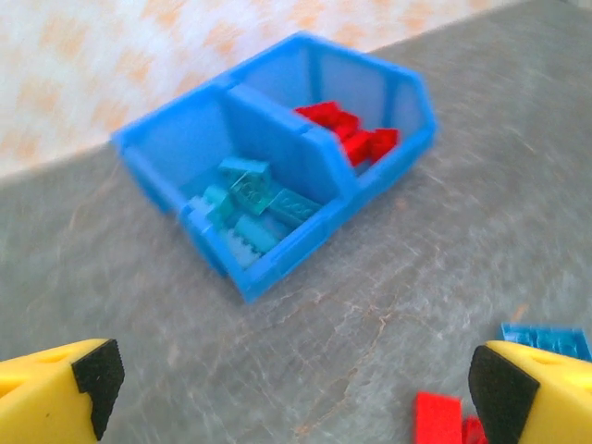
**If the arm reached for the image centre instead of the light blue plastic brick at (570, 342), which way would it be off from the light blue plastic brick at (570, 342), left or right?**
left

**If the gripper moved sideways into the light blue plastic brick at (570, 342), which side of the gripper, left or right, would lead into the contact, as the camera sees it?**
right

